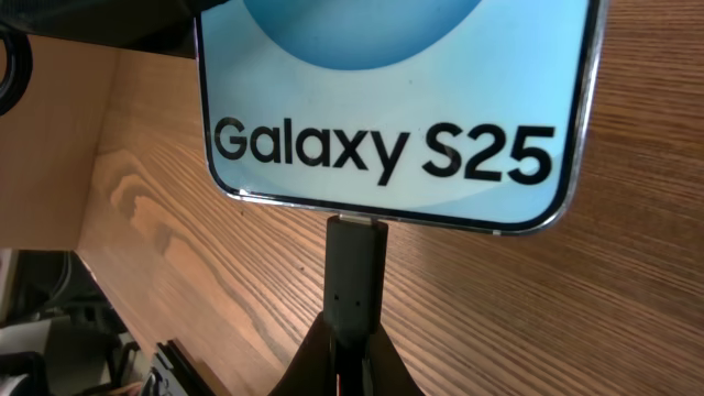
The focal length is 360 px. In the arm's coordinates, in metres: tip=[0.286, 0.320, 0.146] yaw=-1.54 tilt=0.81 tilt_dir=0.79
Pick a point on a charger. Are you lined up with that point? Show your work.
Charger: at (354, 287)
Going straight down, the gripper lands at: (496, 278)
Gap right in the picture ≈ 0.013 m (measured parallel to the ground, though from here the point appears left of the landing spot)
Gap up in the picture ≈ 0.014 m (measured parallel to the ground, though from here the point appears below the landing spot)
Picture right, in the arm's axes = (cos(yaw), sin(yaw)) = (cos(-1.54), sin(-1.54)) = (0.031, -1.000)
Picture up, in the arm's axes = (-sin(yaw), cos(yaw)) = (1.000, 0.031)
Move = gap right * picture right + gap up * picture up = 0.013 * (0.031, -1.000) + 0.014 * (1.000, 0.031) = (0.014, -0.013) m
Goal = tip + move = (0.286, 0.320) + (0.014, -0.013) = (0.300, 0.307) m
Length of the move = sqrt(0.014^2 + (-0.013)^2) = 0.019 m
Lined up (within 0.02 m)? 0.019 < 0.02, so yes
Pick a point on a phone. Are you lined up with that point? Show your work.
Phone: at (396, 99)
Going straight down, the gripper lands at: (496, 278)
Gap right in the picture ≈ 0.030 m (measured parallel to the ground, though from here the point appears left of the landing spot)
Gap up in the picture ≈ 0.047 m
Picture right, in the arm's axes = (cos(yaw), sin(yaw)) = (cos(-1.54), sin(-1.54)) = (0.031, -1.000)
Picture up, in the arm's axes = (-sin(yaw), cos(yaw)) = (1.000, 0.031)
Move = gap right * picture right + gap up * picture up = 0.030 * (0.031, -1.000) + 0.047 * (1.000, 0.031) = (0.048, -0.029) m
Goal = tip + move = (0.286, 0.320) + (0.048, -0.029) = (0.334, 0.291) m
Length of the move = sqrt(0.048^2 + (-0.029)^2) = 0.056 m
Lined up (within 0.02 m)? 0.056 >= 0.02, so no
